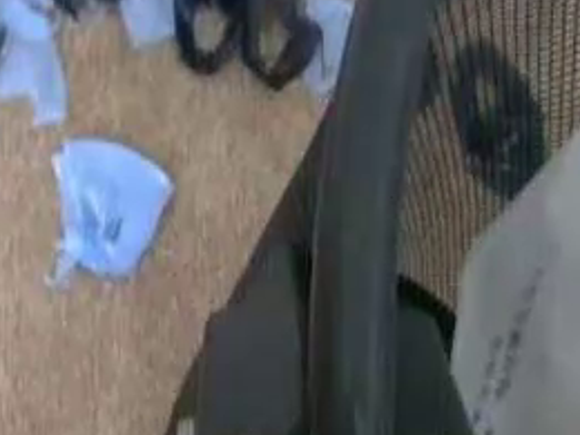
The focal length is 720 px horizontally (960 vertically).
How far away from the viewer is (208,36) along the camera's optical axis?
0.426 m

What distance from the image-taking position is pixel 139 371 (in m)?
0.381

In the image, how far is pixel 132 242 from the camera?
1.270ft

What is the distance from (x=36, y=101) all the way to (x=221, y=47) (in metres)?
0.108

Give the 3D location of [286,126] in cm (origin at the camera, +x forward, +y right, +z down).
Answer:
(43.7, -0.2, -4.0)

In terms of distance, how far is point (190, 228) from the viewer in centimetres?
40.5

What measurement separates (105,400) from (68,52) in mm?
145

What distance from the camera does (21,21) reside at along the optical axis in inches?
15.46

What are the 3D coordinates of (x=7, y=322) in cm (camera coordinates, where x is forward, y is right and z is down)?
(36.3, -14.5, 4.0)

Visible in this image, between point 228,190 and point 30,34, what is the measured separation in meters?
0.126

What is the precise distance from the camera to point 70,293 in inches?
14.80

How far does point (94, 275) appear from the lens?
0.382 m

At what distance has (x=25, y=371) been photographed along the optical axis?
0.361 m

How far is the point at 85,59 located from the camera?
40.2cm

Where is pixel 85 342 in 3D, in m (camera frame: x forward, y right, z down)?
(0.374, -0.107, 0.049)
